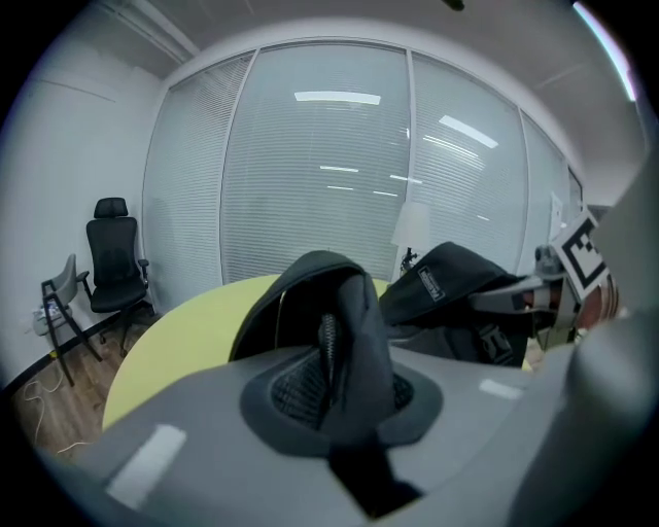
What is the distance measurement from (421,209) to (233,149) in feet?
3.530

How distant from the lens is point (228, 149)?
72.6 centimetres

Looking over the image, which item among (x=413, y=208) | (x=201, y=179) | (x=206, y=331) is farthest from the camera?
(x=201, y=179)

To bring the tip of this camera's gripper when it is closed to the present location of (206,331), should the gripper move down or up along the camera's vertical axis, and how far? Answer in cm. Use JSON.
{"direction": "down", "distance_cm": 11.7}

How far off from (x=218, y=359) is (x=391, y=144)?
1.095 metres

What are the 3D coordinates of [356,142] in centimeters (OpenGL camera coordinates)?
(13.4, 64.3, -70.0)

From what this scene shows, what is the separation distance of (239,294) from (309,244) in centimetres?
44.7

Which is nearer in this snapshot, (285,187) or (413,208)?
(413,208)

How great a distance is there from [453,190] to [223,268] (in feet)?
4.908

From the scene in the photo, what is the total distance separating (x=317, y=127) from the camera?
2.258ft

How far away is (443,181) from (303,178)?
788mm

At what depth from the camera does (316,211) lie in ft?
2.610

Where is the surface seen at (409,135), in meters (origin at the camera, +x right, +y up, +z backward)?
(0.433, 0.712, -0.665)

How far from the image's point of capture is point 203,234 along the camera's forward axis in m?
0.851

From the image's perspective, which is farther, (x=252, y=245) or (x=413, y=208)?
(x=252, y=245)

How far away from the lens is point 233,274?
903mm

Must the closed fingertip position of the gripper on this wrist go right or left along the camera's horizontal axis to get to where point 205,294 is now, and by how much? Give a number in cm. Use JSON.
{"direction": "left", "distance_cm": 46.3}

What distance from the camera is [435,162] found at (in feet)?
2.265

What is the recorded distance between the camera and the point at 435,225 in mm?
774

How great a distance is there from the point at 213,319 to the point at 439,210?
111.3 centimetres

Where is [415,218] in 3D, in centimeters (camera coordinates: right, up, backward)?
(31.0, 16.4, -52.2)

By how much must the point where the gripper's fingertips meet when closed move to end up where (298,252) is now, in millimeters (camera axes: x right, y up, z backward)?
(-194, 111, -739)

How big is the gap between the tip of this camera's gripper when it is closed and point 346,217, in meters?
0.747

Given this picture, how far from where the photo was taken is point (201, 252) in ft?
2.893

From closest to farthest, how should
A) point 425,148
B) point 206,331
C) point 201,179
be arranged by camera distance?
point 206,331 < point 425,148 < point 201,179

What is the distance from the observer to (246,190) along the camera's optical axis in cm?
78.4

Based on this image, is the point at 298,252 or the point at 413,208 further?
the point at 298,252
